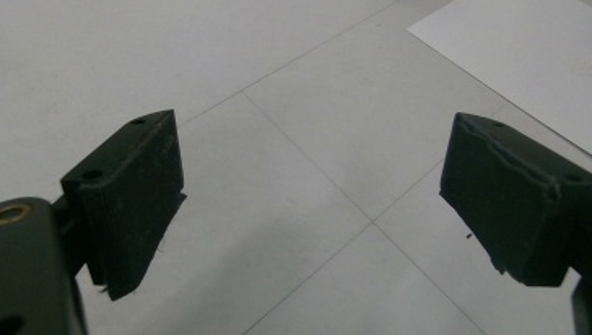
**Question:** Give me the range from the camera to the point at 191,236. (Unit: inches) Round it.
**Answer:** around 6 in

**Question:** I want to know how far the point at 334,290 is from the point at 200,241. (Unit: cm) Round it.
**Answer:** around 6 cm

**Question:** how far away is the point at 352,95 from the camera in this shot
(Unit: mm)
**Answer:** around 183 mm

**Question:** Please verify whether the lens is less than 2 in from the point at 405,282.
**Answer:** no

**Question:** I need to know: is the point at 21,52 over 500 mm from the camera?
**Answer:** no

